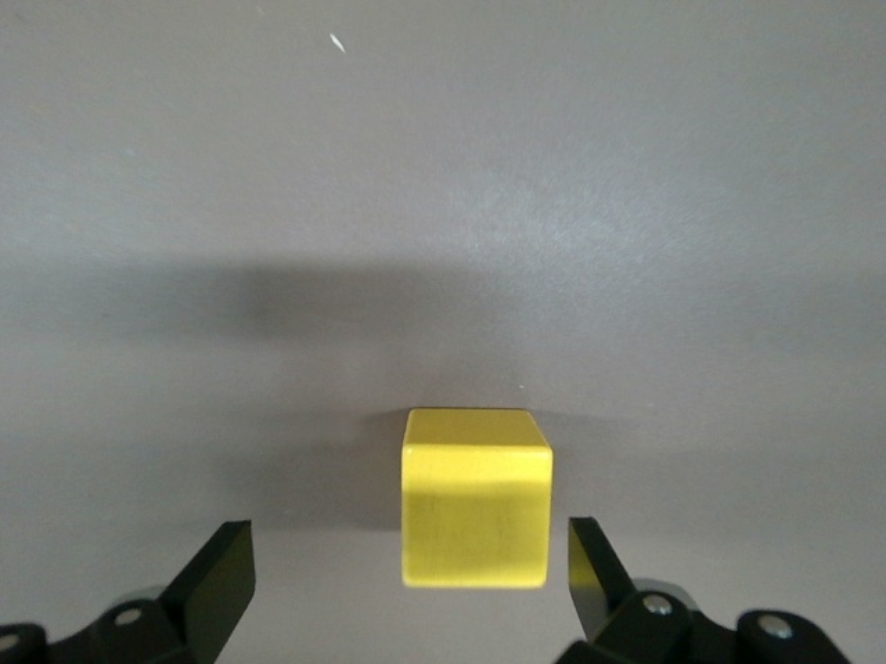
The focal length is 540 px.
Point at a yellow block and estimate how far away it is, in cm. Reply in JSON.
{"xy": [478, 466], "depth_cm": 17.2}
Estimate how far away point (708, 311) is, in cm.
21.0
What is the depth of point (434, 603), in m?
0.225
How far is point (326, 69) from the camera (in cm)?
19.7
